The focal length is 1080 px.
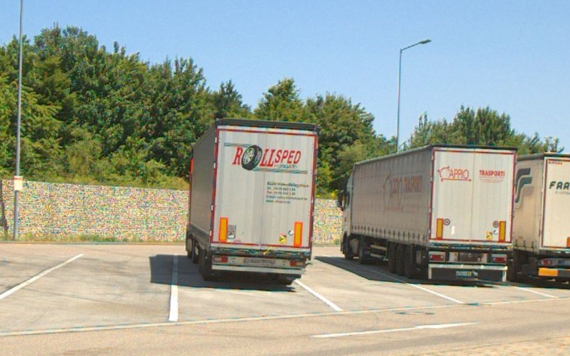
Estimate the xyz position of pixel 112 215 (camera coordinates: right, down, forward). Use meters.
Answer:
(-8.43, 1.75, 52.38)

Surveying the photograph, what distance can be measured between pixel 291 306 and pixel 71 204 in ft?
97.3

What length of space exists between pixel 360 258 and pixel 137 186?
1656 centimetres

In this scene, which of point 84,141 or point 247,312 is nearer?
point 247,312

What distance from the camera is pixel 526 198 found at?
35148mm

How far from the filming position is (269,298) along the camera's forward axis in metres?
24.2

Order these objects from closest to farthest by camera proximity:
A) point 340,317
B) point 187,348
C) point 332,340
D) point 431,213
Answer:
point 187,348 < point 332,340 < point 340,317 < point 431,213

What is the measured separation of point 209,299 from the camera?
23.2 metres

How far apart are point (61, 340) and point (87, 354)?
74.5 inches

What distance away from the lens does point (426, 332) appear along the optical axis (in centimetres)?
1704

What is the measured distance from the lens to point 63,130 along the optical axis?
180 feet

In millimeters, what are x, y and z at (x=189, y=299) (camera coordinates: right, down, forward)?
(-2039, 2470, 22899)

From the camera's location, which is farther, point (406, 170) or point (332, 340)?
point (406, 170)

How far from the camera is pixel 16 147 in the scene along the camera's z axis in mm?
51098

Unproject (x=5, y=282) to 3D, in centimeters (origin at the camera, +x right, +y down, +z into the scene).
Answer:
(-654, 233, 2486)

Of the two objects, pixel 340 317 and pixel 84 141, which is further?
pixel 84 141

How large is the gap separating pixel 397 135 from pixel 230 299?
47.8m

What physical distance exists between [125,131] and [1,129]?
851cm

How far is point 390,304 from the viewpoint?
24288 millimetres

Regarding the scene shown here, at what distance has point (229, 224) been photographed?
1046 inches

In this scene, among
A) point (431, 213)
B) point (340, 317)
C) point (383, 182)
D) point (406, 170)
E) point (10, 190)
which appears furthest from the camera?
point (10, 190)

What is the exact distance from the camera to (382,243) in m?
41.9

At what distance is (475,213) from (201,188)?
8.19 m
